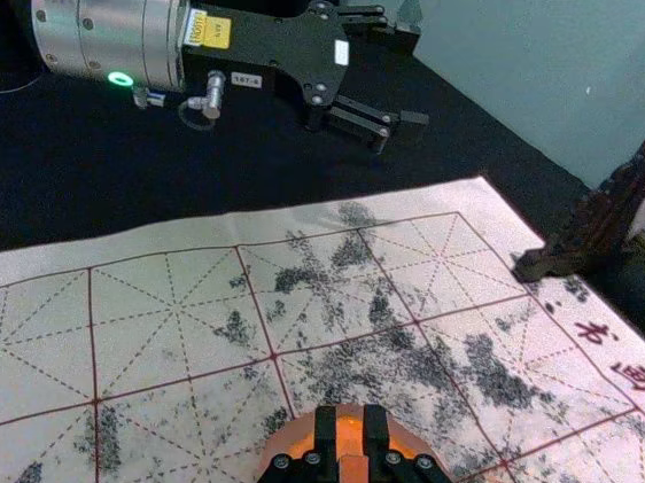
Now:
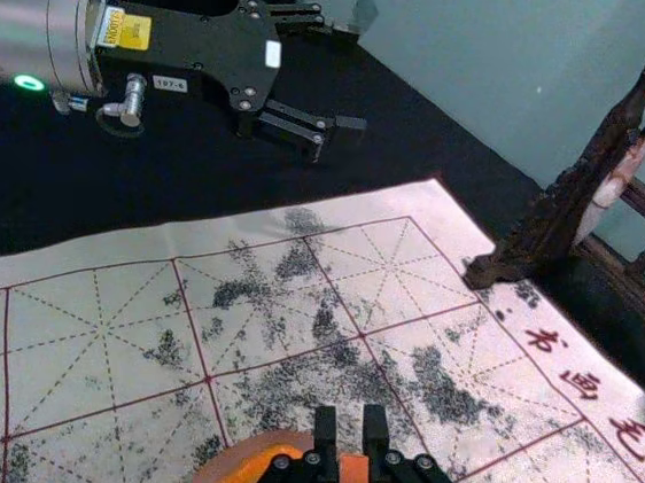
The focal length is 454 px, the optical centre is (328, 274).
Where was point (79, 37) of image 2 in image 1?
[170, 36]
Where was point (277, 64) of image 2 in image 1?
[345, 62]
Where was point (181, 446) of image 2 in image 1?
[252, 416]
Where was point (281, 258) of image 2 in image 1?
[337, 248]
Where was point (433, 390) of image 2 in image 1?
[486, 375]
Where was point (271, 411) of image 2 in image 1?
[333, 388]
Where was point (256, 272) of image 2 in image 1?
[314, 260]
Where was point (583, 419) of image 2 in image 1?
[635, 408]
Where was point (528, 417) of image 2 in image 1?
[580, 404]
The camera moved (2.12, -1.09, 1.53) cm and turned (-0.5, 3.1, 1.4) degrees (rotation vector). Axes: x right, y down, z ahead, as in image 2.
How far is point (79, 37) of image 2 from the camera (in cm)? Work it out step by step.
In image 1: (170, 36)
Lens distortion: small
Corrected for the turn = (170, 36) rotated by (0.5, -3.1, -1.4) degrees = (135, 30)
Parallax in x = 135 - 79 = 56 px
Pixels from centre = 135 - 328 = -193 px
Depth = (focal length * move right - pixels from centre * move ahead) / parallax = (454 * 2.12 - (-193) * 1.53) / 56 = (962.48 - (-295.29)) / 56 = 1257.77 / 56 = 22.5 cm
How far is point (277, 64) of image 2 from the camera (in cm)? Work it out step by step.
In image 1: (345, 62)
Lens distortion: small
Corrected for the turn = (345, 62) rotated by (0.5, -3.1, -1.4) degrees = (315, 57)
Parallax in x = 315 - 277 = 38 px
Pixels from centre = 315 - 328 = -13 px
Depth = (focal length * move right - pixels from centre * move ahead) / parallax = (454 * 2.12 - (-13) * 1.53) / 38 = (962.48 - (-19.89)) / 38 = 982.37 / 38 = 25.9 cm
